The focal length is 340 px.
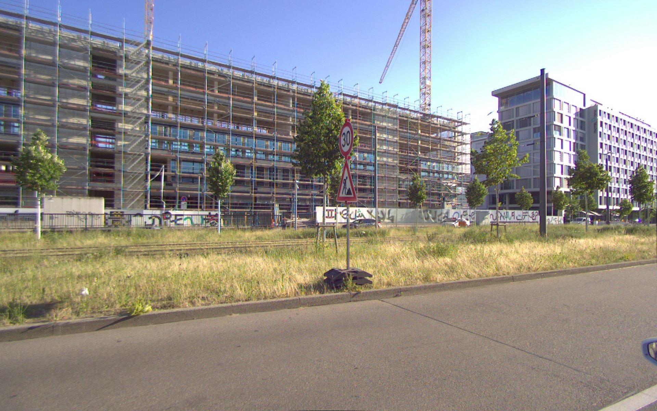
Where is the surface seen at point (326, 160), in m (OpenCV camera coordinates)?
(-0.13, -1.52, 11.16)

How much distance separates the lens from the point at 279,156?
48.8 m

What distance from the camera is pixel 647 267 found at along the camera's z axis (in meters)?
9.20

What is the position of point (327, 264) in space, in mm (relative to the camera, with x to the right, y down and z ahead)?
(-85, 1354, 8426)

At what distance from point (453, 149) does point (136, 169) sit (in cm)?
5572

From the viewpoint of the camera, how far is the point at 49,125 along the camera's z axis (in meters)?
35.1

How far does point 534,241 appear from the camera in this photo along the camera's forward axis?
46.8 feet

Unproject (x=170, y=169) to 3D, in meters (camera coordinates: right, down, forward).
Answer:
(-19.80, -4.59, 41.57)

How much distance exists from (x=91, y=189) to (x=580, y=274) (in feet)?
156

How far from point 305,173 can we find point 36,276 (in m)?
7.25

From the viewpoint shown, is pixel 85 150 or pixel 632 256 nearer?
pixel 632 256

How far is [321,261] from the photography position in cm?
868

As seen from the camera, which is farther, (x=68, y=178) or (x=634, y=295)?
(x=68, y=178)

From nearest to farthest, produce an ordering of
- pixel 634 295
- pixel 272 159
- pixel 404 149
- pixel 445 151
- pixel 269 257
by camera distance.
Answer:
pixel 634 295, pixel 269 257, pixel 272 159, pixel 404 149, pixel 445 151

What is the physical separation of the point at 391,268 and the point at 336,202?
2594 millimetres

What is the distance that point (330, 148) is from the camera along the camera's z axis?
1086cm

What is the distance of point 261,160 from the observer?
47627mm

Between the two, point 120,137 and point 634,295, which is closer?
point 634,295

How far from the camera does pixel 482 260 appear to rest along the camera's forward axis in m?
8.51

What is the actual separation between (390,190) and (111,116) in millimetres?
42662

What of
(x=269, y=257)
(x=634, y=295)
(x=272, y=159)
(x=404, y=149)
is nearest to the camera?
(x=634, y=295)

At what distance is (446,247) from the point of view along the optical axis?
928cm

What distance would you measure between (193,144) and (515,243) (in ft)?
133
